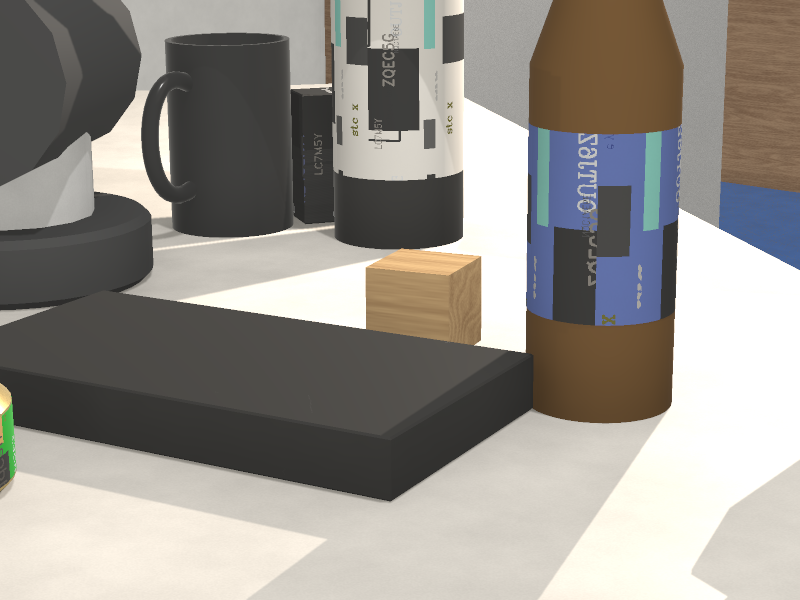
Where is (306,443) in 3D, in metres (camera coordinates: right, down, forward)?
(-0.033, 0.051, 0.602)

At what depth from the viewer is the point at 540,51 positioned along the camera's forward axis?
654mm

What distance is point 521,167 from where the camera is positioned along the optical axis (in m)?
1.215

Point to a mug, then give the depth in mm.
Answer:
[224,134], 983 mm

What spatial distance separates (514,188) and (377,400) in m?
0.534

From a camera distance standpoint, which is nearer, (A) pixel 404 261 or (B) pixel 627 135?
(B) pixel 627 135

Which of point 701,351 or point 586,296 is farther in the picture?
point 701,351

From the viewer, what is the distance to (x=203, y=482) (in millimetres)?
610

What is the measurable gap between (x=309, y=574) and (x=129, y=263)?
375 mm

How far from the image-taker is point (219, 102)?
97.8 cm

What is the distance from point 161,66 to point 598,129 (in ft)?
15.573

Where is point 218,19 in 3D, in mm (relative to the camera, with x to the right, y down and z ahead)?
(-578, -894, 5409)

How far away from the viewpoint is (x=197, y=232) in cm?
100.3

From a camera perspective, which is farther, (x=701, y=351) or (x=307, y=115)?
(x=307, y=115)

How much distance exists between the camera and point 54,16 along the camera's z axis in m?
0.825

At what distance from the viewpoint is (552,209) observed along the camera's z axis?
65.8 centimetres

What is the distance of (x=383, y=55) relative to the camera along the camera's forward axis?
938 millimetres

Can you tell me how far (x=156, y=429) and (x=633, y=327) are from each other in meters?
0.188
